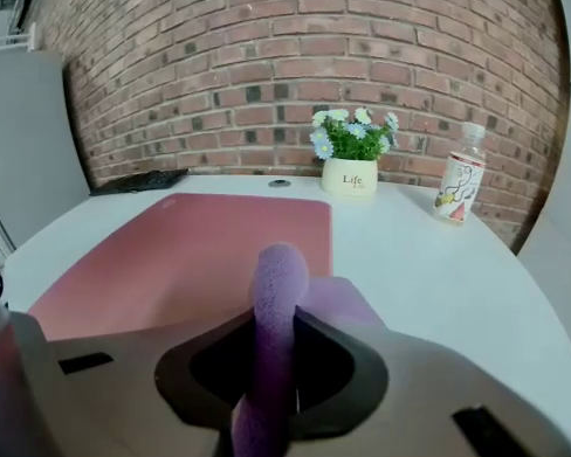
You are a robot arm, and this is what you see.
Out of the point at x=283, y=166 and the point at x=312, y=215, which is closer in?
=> That's the point at x=312, y=215.
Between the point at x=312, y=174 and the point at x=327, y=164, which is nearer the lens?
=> The point at x=327, y=164 is closest.
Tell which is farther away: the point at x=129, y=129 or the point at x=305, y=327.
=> The point at x=129, y=129 is the more distant one.
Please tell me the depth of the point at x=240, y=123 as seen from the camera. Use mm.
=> Maybe 443 millimeters.
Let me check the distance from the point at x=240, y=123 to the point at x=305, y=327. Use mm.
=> My estimate is 520 millimeters.
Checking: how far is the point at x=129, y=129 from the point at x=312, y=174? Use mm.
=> 723 millimeters or so.
